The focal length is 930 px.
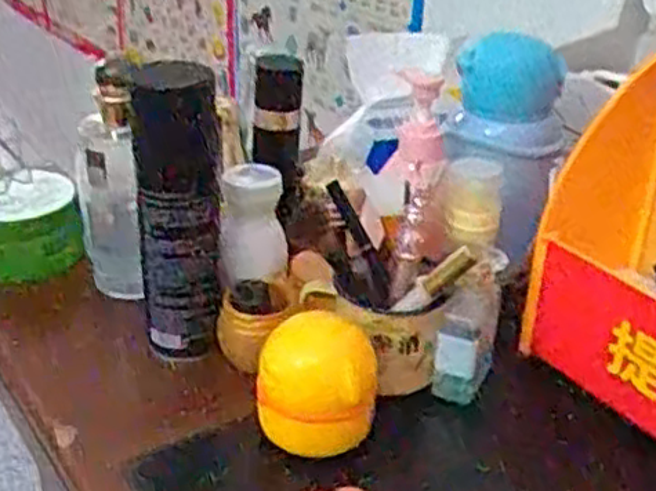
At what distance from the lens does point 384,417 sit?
590 mm

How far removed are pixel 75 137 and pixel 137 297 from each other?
12.3 cm

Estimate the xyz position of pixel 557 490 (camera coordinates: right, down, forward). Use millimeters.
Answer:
(142, 151, 573)

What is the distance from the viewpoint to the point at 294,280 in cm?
60.7

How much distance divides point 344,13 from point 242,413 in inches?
26.94

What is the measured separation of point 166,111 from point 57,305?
0.182m

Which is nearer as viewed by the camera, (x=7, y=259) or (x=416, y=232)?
(x=416, y=232)

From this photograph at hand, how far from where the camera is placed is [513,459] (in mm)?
585

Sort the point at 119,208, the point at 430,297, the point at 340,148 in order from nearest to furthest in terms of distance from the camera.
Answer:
the point at 430,297, the point at 119,208, the point at 340,148

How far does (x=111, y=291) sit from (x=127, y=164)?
107mm

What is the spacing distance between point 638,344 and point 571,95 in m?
0.283

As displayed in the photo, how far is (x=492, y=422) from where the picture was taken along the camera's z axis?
1.937ft

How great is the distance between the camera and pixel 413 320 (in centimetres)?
56.1

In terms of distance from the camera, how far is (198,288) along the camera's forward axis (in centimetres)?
66.4

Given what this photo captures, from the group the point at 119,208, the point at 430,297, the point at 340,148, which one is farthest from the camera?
the point at 340,148

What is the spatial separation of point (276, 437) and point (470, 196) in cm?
19.5

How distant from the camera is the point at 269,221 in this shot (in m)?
0.635

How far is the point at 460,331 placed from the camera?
0.572 m

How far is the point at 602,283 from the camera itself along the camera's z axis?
572 mm

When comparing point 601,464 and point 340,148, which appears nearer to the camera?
point 601,464

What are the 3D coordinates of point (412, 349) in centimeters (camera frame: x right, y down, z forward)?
(5.2, 6.5, 57.5)

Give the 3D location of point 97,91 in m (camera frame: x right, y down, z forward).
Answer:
(-0.154, -0.103, 0.618)

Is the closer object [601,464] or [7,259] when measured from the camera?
[601,464]
